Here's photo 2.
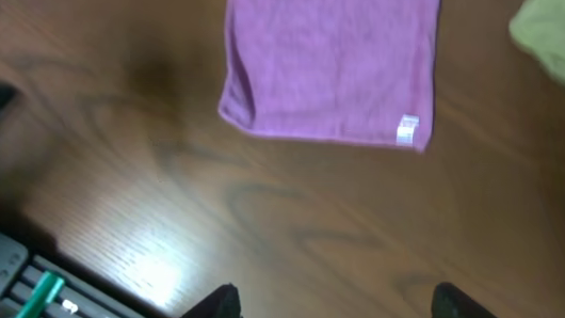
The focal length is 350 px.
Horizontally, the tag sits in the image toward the right.
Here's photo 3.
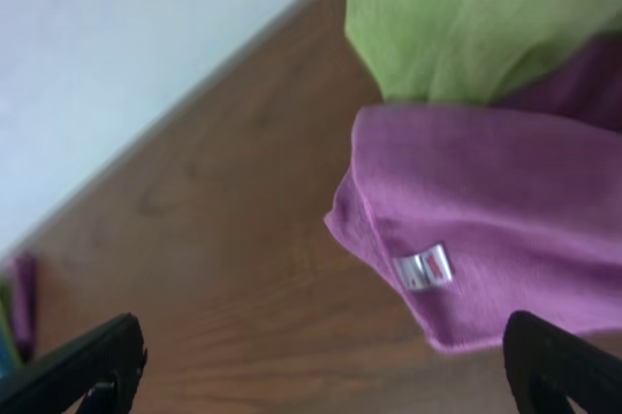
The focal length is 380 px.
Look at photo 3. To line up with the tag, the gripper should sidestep right.
